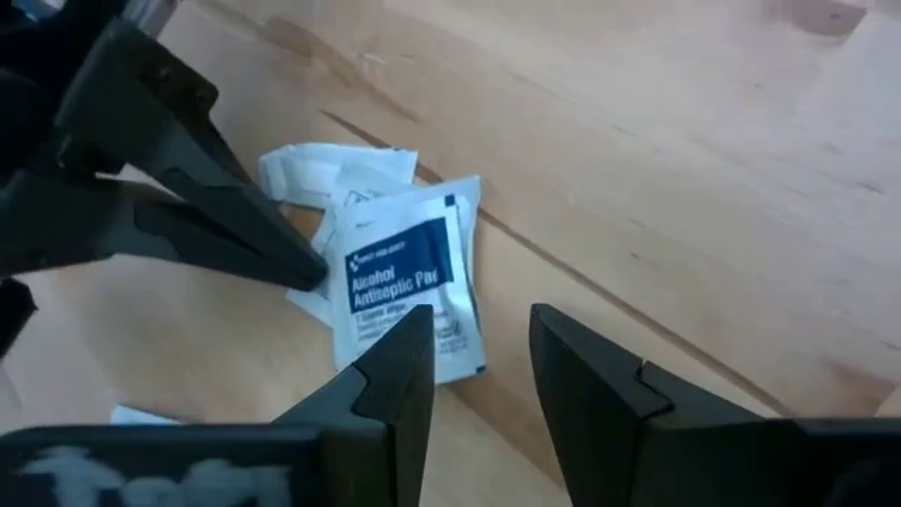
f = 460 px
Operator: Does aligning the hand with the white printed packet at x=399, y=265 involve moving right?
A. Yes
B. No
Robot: B
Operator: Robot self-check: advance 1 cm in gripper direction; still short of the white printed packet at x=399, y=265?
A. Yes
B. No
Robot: A
